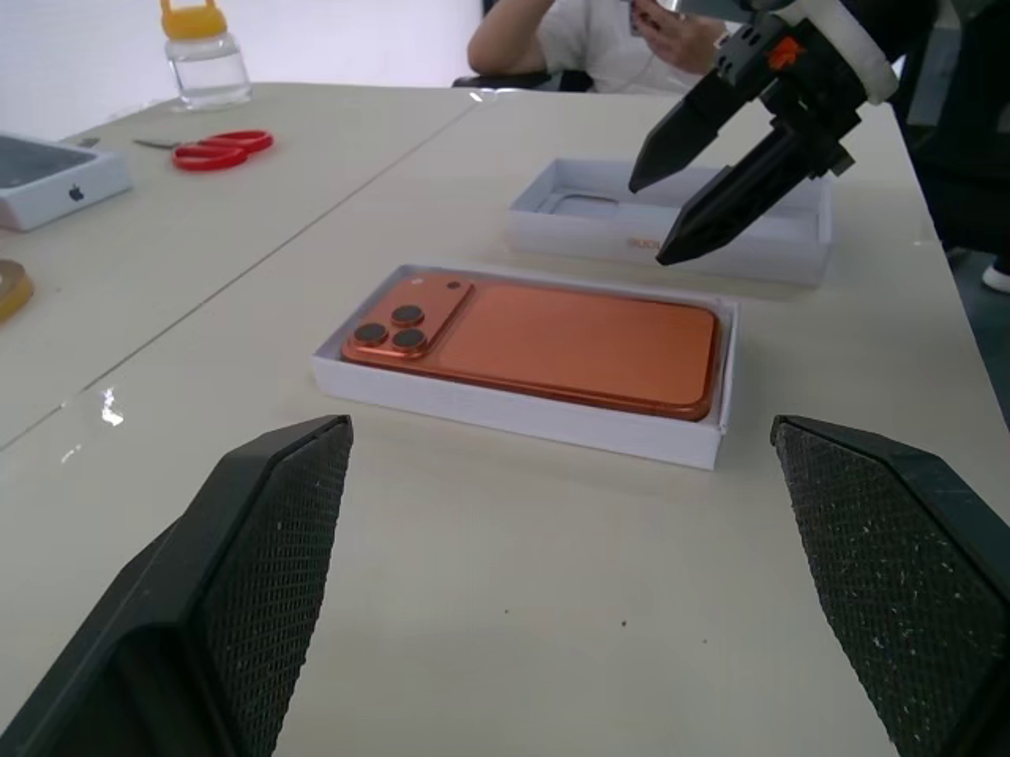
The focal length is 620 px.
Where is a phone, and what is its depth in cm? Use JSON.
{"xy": [556, 343], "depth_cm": 26.2}
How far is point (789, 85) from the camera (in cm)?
24.5
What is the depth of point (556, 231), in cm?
36.1
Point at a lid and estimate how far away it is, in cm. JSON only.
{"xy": [198, 22], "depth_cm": 63.8}
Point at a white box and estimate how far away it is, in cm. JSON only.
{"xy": [668, 440], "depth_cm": 22.4}
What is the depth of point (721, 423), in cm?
21.7
